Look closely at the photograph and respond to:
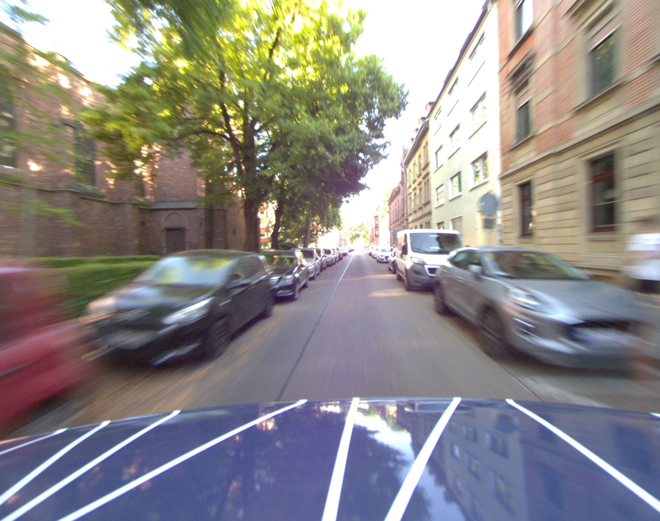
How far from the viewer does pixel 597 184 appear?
7.27 metres

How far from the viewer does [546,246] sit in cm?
898

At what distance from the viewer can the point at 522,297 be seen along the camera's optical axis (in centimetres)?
363

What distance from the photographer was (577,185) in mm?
7666

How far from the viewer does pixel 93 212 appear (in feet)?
72.9

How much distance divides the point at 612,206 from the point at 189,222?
28.3 meters

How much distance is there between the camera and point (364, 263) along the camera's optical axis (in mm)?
26805

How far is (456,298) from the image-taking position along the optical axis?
5.15 meters

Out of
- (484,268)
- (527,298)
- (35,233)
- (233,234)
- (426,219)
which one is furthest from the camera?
(233,234)

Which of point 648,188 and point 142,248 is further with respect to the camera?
point 142,248

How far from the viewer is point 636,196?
19.4ft

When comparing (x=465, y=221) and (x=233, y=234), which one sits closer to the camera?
(x=465, y=221)

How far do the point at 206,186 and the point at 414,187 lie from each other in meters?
20.6

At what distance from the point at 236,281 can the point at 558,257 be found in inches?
361

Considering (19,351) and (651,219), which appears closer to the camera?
(19,351)

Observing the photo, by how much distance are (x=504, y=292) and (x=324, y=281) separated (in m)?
10.7

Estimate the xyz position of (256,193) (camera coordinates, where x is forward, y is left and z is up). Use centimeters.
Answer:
(1762, 410, 388)

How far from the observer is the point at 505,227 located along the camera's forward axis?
38.1ft

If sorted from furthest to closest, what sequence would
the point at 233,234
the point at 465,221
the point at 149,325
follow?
the point at 233,234 → the point at 465,221 → the point at 149,325

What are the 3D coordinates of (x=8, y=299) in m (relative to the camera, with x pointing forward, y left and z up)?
(2.11, 2.01, -0.24)

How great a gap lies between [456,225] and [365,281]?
8.62m

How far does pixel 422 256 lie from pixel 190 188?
25.4 metres

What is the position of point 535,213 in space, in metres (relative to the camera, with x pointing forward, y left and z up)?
(9.43, -6.99, 1.58)
